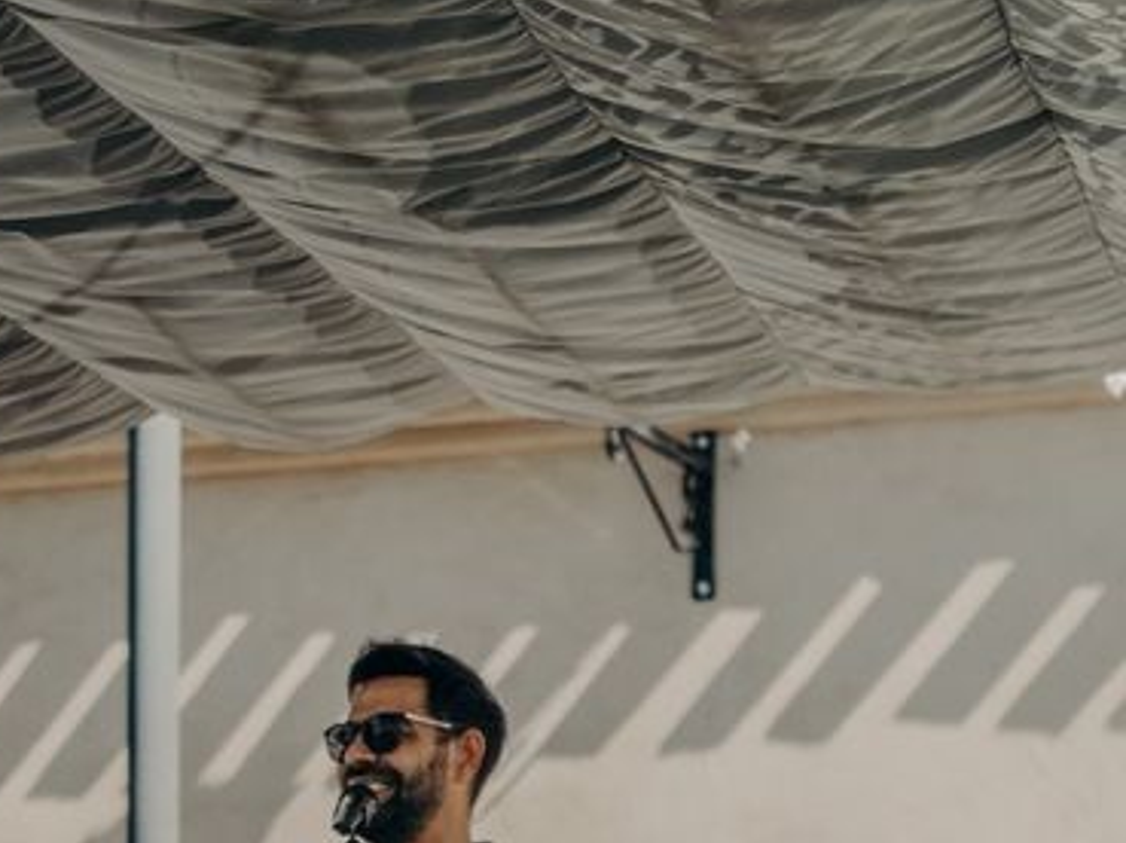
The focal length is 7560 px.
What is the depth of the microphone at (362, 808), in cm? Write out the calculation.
Edges: (364, 777), (364, 839)
True span parallel to the image plane ≈ 8.1 cm
Apparent span = 839 - 777 = 62 px
Depth = focal length × true span / apparent span = 7560 × 8.1 / 62 = 987.7 cm
